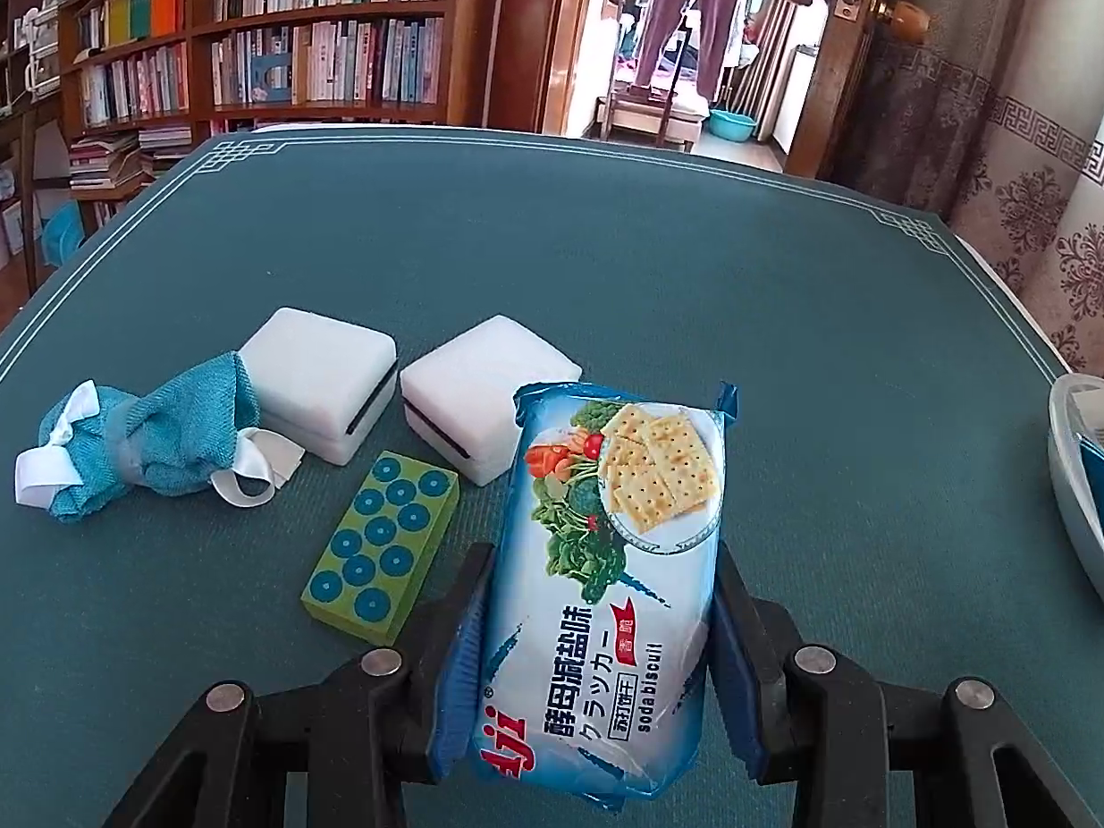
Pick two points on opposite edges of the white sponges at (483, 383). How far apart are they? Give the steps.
Actual span ≈ 5.7 cm
Opposite edges: (434, 448), (526, 328)
Span in the image = √((526 - 434)² + (448 - 328)²) = 151 px
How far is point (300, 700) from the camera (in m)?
0.069
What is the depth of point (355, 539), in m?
0.151
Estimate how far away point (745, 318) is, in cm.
29.2
